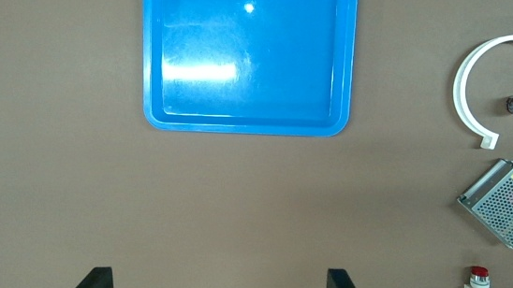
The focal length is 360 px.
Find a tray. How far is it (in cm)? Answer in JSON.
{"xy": [249, 40], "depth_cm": 59.7}
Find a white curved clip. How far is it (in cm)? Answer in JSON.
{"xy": [490, 137], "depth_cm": 57.3}
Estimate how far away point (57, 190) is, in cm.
65.8
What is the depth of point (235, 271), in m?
0.658
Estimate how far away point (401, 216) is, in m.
0.622
